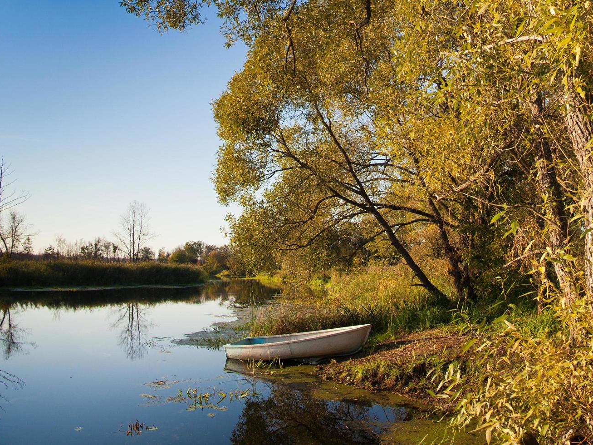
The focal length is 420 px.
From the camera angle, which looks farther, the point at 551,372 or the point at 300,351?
the point at 300,351

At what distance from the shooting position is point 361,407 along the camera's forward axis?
6510 mm

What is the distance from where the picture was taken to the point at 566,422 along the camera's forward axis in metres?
3.24

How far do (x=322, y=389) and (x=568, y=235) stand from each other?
474cm

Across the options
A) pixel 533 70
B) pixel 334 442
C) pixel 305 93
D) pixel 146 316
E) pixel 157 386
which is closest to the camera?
pixel 533 70

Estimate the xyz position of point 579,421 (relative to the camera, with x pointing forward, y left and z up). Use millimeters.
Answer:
(3349, -2319, -1629)

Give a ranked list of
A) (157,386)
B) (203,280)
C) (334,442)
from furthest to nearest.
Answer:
1. (203,280)
2. (157,386)
3. (334,442)

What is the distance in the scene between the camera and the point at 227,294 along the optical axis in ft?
101

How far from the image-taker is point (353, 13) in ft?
27.3

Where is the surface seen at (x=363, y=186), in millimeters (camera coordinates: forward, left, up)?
(12033, -1939, 1045)

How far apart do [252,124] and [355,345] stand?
5870mm

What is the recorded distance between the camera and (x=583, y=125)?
125 inches

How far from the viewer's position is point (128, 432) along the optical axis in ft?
20.0

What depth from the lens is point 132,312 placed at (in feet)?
66.1

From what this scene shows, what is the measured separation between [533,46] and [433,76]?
109 cm

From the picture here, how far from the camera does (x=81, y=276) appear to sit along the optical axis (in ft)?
110

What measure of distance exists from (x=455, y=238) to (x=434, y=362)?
6612mm

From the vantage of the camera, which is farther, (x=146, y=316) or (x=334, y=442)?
(x=146, y=316)

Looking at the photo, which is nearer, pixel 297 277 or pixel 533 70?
pixel 533 70

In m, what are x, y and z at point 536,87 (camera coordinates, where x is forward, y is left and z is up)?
(4.32, -2.53, 1.42)

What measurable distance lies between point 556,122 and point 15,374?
11330mm

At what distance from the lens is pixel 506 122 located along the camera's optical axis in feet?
14.2

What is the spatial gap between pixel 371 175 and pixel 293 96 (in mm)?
3215
